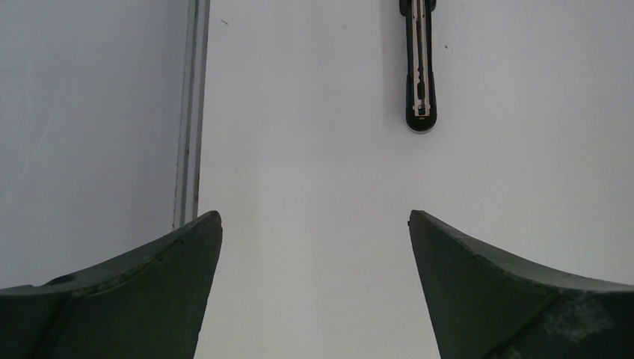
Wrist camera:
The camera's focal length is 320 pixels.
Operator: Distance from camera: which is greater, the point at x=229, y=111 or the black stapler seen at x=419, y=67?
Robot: The point at x=229, y=111 is deeper.
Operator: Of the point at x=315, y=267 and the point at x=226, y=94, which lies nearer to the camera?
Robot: The point at x=315, y=267, by the look of it.
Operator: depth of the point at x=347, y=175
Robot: Its depth is about 332 mm.
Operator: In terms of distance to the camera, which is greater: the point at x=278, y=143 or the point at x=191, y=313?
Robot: The point at x=278, y=143 is deeper.
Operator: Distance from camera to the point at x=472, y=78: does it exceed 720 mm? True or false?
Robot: False.
